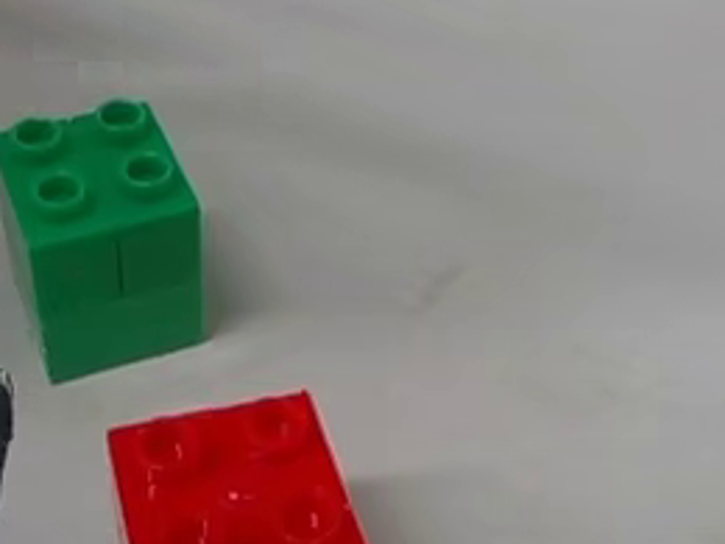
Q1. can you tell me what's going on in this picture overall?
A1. two toy building blocks, a green one and a red one, sit on a plain pale grey surface. the red one is cut off by the bottom edge, and a bit of something dark pokes in at the left. the right side is mostly empty.

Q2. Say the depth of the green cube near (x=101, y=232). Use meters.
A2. About 0.183 m.

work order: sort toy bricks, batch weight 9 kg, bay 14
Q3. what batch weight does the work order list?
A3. 9 kg

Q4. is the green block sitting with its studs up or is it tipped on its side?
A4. it's sitting upright with its studs facing up.

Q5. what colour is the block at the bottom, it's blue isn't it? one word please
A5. red

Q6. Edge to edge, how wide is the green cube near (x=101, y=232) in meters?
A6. About 0.032 m.

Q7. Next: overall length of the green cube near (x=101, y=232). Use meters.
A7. About 0.046 m.

